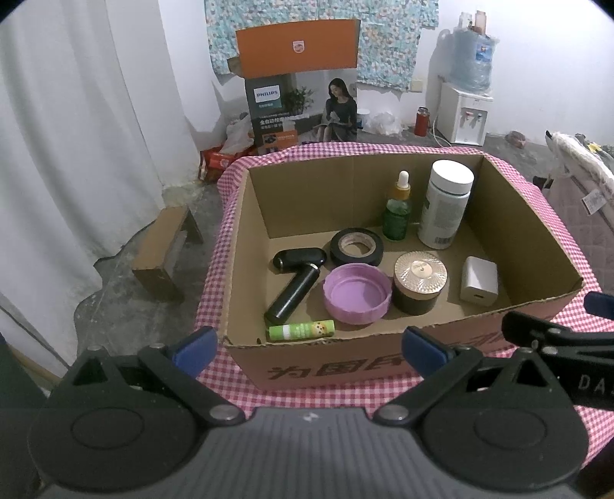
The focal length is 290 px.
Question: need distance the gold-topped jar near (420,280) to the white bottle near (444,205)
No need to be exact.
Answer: About 0.10 metres apart.

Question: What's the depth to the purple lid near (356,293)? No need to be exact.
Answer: About 0.32 metres.

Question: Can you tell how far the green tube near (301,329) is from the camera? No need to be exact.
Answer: It's 0.28 metres away.

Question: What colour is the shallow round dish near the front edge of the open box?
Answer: Purple

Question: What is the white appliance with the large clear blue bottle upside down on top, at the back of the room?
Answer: It is a water dispenser.

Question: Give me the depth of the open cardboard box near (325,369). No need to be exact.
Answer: That's 0.21 metres.

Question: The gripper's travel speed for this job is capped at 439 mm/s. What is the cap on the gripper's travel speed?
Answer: 439 mm/s

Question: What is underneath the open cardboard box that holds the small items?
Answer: A checked tablecloth

